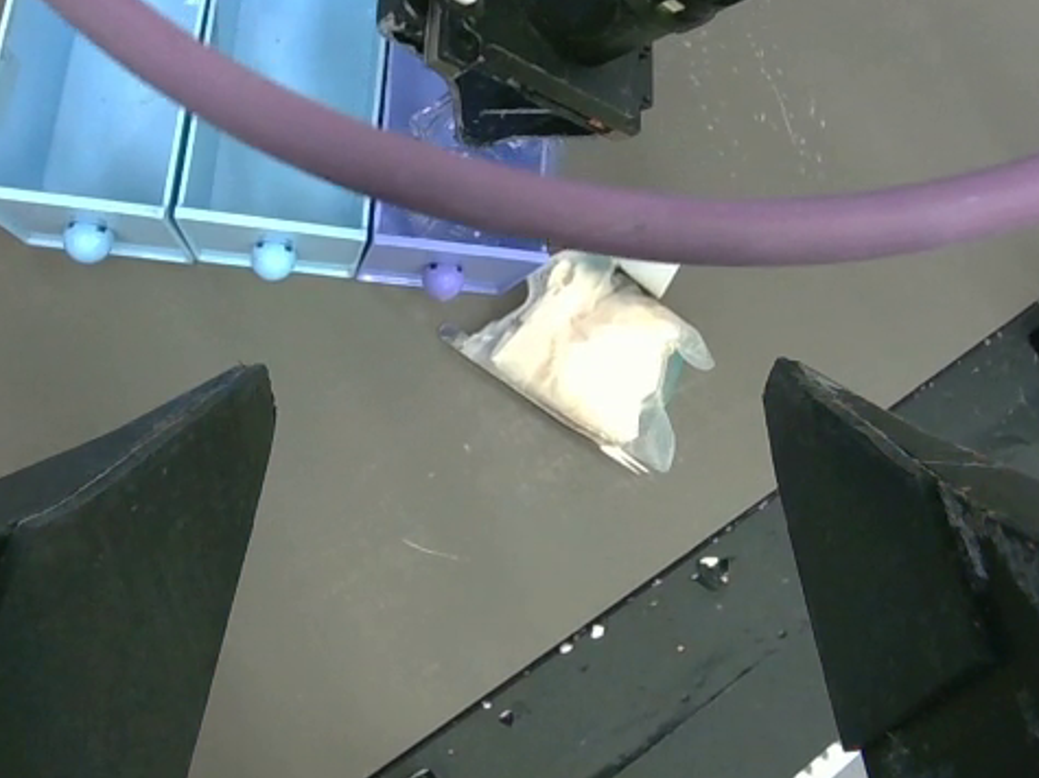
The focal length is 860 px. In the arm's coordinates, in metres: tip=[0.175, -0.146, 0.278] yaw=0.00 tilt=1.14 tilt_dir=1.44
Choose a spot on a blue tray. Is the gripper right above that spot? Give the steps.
Blue tray: pixel (77, 143)
Going straight down, the gripper lands at: (377, 455)
Gap right in the image ≈ -0.143 m
Gap up in the image ≈ 0.138 m
Image right, in the arm's axes = (cos(yaw), sin(yaw)) = (cos(0.00), sin(0.00)) = (1.000, 0.000)
Image up, in the arm's axes = (-sin(yaw), cos(yaw)) = (0.000, 1.000)
Move = gap right × image right + gap up × image up = -0.143 × (1.000, 0.000) + 0.138 × (0.000, 1.000) = (-0.143, 0.138) m
New position = tip + move = (0.175, -0.146) + (-0.143, 0.138) = (0.032, -0.008) m
Distance to move = √((-0.143)² + 0.138²) = 0.199 m
Lined up (within 0.02 m)? 0.199 ≥ 0.02, so no
